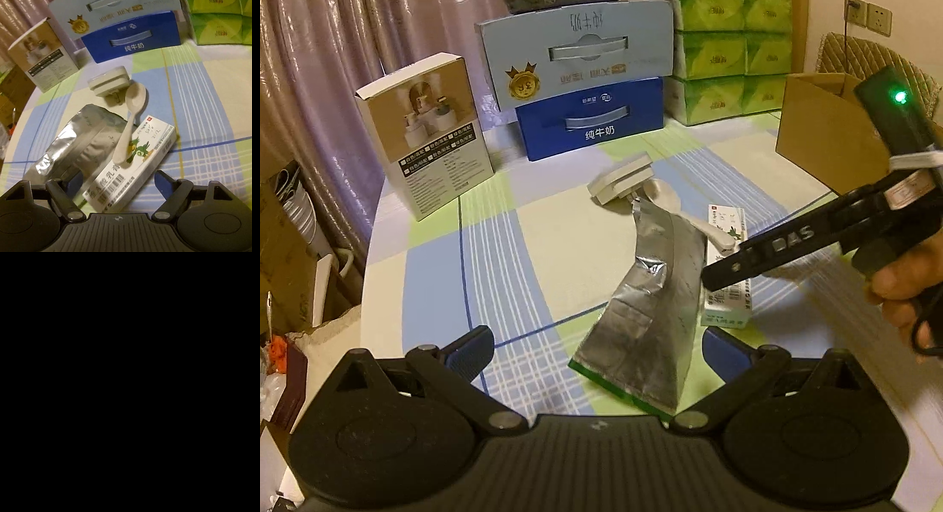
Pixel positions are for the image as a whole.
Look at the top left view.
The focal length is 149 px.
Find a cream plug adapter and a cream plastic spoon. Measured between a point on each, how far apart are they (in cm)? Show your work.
Cream plug adapter: at (108, 82), depth ≈ 20.6 cm
Cream plastic spoon: at (131, 122), depth ≈ 18.3 cm
Difference across the image ≈ 6.9 cm
Depth difference = 20.6 − 18.3 = 2.3 cm
Distance = √(difference across the image² + depth difference²) = √(6.9² + 2.3²) = 7.3 cm
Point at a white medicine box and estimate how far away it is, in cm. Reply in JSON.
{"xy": [132, 164], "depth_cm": 15.0}
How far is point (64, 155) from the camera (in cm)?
15.5
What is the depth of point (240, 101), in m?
0.15
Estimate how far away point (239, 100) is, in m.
0.16
